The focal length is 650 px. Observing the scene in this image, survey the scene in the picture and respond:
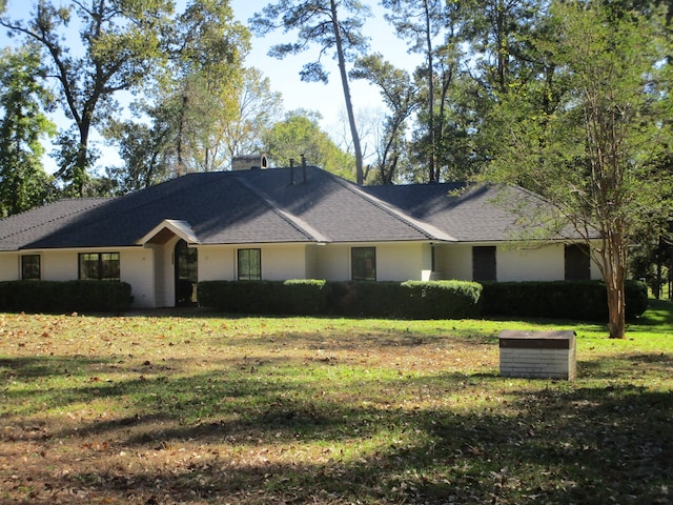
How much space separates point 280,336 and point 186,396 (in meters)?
7.29

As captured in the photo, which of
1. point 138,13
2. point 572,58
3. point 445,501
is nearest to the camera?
point 445,501

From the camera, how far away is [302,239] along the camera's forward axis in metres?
23.1

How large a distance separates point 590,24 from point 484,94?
16.5 feet

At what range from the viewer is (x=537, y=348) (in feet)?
34.6

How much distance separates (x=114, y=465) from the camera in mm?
6281

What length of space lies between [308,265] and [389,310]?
3768 mm

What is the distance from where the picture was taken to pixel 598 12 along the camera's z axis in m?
16.6

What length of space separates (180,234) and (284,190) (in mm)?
6503

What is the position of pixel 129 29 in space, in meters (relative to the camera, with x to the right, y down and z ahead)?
(-12.91, -13.90, 40.75)

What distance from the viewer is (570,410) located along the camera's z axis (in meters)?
8.34

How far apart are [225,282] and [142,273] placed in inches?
160

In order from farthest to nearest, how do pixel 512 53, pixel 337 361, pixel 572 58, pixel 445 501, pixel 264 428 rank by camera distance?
pixel 512 53, pixel 572 58, pixel 337 361, pixel 264 428, pixel 445 501

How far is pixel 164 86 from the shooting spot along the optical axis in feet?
140

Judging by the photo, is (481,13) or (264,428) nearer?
(264,428)

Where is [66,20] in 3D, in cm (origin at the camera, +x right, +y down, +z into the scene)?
(-1696, -1458, 4100)

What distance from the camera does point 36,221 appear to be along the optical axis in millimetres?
29750

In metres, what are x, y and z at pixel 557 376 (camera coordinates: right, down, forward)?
(3.53, 1.97, 10.41)

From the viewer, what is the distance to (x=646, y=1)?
21.1 metres

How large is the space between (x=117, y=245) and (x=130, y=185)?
21365 millimetres

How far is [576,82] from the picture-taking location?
16.8 meters

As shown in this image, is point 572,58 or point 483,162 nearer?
point 572,58
